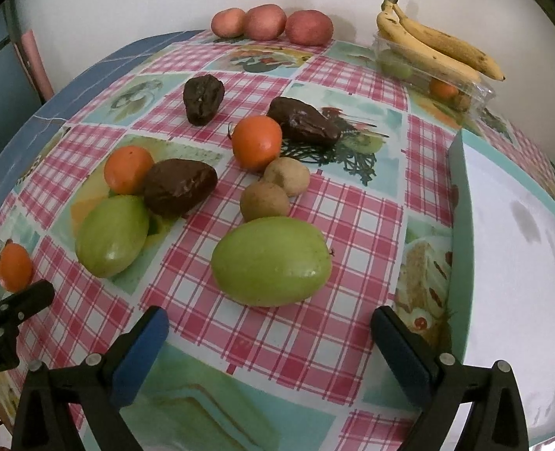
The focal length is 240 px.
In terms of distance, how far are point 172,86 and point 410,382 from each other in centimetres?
32.3

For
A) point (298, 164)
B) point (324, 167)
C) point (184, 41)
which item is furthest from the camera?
point (184, 41)

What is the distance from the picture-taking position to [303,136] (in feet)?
0.511

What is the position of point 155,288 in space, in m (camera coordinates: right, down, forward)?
(-0.065, 0.033, 0.112)

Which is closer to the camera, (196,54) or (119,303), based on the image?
(119,303)

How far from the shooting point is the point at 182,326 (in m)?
0.103

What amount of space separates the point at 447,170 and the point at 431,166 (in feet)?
0.058

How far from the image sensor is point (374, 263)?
0.402ft

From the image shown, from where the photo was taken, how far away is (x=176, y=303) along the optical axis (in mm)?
109

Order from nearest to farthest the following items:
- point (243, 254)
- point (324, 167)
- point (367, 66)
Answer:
1. point (243, 254)
2. point (324, 167)
3. point (367, 66)

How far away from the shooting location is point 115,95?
235 millimetres

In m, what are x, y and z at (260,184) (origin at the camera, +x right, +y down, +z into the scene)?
(-0.009, -0.021, 0.121)

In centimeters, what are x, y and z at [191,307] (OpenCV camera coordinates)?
(-4.3, 4.1, 10.8)

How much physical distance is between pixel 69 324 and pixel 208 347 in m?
0.095

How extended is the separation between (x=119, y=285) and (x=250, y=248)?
0.086m

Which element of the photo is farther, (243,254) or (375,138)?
(375,138)

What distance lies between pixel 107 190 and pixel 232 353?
0.148 m

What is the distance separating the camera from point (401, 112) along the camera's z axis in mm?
196

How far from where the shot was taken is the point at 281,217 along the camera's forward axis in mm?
100

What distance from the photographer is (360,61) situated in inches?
11.14

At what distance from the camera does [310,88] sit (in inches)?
8.33

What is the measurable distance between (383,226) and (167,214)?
125 mm

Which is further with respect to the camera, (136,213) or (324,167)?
(324,167)
